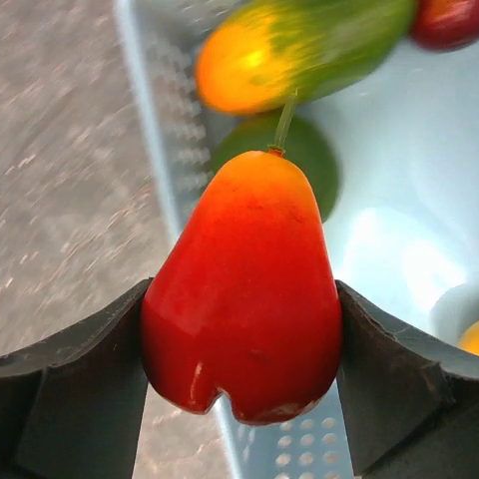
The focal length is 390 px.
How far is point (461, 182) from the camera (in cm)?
24.3
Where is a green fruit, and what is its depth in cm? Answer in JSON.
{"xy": [308, 150], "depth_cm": 20.7}
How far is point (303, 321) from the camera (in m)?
0.107
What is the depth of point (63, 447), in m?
0.071
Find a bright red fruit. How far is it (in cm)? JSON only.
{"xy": [445, 24], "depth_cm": 19.8}
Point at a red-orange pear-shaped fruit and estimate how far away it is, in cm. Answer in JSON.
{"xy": [241, 308], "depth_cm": 10.4}
